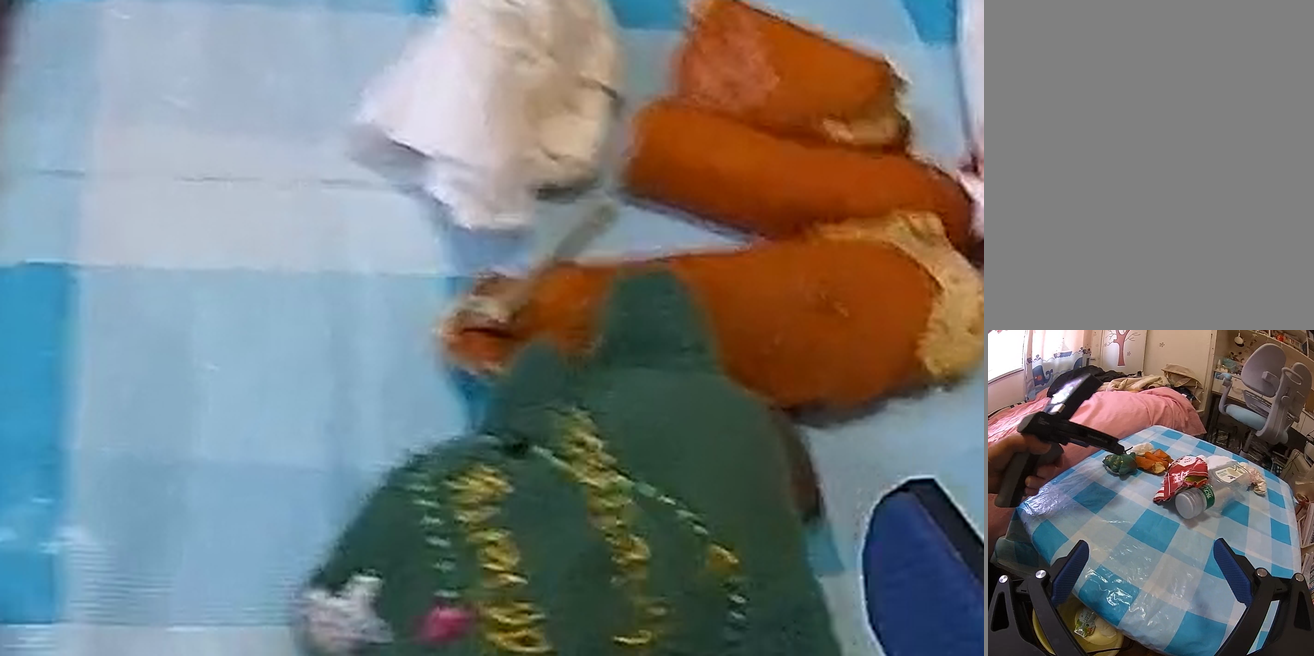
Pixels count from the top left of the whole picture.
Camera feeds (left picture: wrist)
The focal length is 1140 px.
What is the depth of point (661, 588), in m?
0.13
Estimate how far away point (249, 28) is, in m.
0.20
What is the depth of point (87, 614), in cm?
13.5
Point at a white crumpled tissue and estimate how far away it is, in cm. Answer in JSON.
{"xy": [504, 86], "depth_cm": 17.9}
